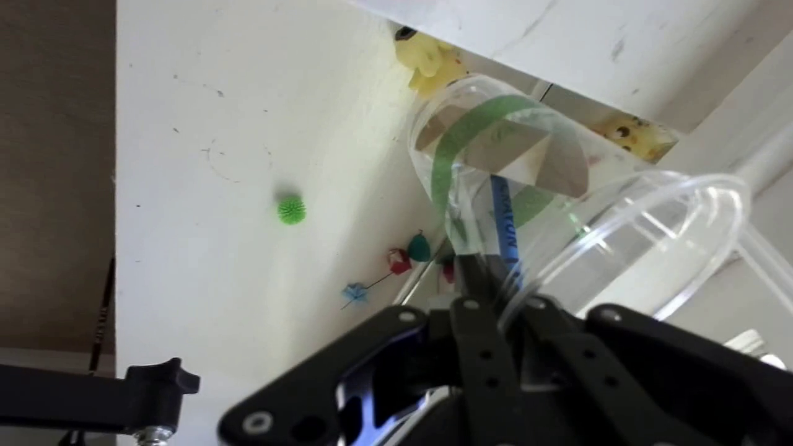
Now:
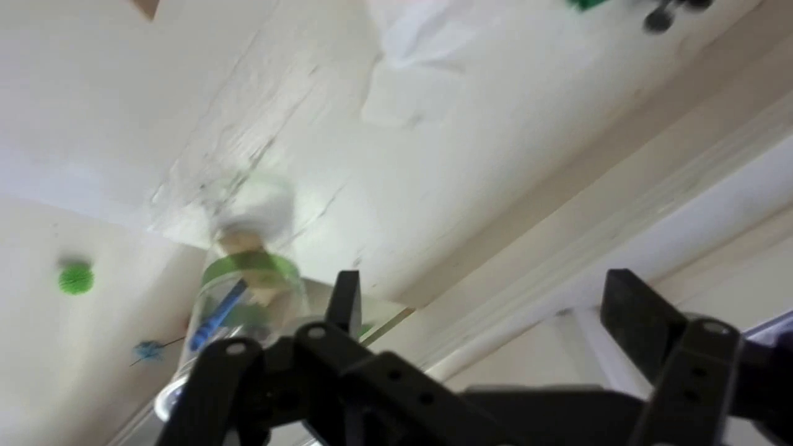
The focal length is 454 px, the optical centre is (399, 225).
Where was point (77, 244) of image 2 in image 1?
[287, 175]
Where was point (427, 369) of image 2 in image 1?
[736, 175]
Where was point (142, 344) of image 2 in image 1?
[349, 286]
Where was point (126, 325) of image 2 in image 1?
[334, 265]
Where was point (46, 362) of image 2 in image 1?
[272, 310]
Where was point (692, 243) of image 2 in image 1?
out of view
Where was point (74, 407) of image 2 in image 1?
[297, 361]
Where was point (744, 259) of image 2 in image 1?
out of view
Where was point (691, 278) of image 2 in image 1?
out of view
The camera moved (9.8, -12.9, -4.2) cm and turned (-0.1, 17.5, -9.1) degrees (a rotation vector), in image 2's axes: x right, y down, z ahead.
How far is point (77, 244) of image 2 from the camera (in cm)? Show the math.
Match in image 1: (287, 175)
Lens distortion: small
Without the rotation = (287, 175) rotated by (0.1, -17.5, 9.1) degrees = (134, 136)
Disparity in y = 136 - 244 = -108 px
Pixels from centre = 136 - 225 = -89 px
Depth = (focal length × move down - pixels from centre × move ahead) / disparity = (454 × (-12.9) - (-89) × (-4.2)) / (-108) = (-5856.6 - 373.8) / (-108) = -6230.4 / (-108) = 57.7 cm
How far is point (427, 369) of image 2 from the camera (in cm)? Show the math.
Match in image 1: (736, 175)
Lens distortion: small
Without the rotation = (736, 175) rotated by (0.1, -17.5, 9.1) degrees = (559, 218)
Disparity in y = 218 - 369 = -151 px
Pixels from centre = 218 - 225 = -7 px
Depth = (focal length × move down - pixels from centre × move ahead) / disparity = (454 × (-12.9) - (-7) × (-4.2)) / (-151) = (-5856.6 - 29.4) / (-151) = -5886 / (-151) = 39.0 cm
